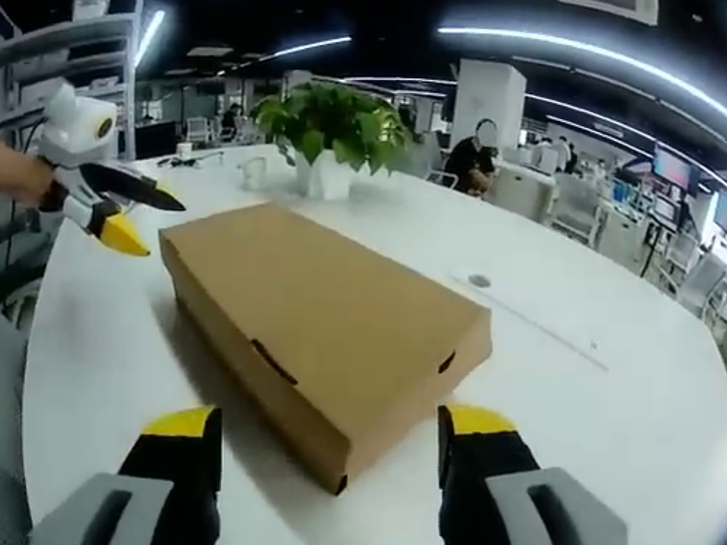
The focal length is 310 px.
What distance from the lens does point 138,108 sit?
178.03 inches

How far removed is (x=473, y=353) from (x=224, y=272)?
0.644 ft

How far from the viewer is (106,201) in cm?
20.3

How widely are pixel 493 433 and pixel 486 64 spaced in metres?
6.09

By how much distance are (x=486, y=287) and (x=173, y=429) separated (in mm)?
453

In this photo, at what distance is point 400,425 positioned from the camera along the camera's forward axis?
16.1 cm

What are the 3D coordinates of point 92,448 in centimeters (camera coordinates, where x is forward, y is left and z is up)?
(13.4, 20.2, -13.7)

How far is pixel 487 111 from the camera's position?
4.62 m

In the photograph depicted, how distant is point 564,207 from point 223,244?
3109mm

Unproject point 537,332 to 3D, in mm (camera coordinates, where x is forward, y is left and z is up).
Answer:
(359, -235, -78)

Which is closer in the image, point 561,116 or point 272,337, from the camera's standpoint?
point 272,337

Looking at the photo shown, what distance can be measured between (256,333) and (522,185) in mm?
3139

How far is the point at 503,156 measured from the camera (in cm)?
460.0

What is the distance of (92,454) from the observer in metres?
0.13

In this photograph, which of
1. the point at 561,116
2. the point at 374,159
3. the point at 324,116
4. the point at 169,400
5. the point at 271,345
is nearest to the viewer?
the point at 271,345

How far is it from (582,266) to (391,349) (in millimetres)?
687

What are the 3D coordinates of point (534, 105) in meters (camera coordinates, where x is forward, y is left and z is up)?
(5.012, -3.699, 3.458)

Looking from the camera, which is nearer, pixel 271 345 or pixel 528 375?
pixel 271 345

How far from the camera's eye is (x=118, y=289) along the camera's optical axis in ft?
1.02

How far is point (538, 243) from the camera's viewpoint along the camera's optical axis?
691mm

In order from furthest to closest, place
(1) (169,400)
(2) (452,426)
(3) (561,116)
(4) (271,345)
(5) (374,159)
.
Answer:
1. (3) (561,116)
2. (5) (374,159)
3. (1) (169,400)
4. (4) (271,345)
5. (2) (452,426)

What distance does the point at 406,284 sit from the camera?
23.5cm

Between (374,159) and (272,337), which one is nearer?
(272,337)
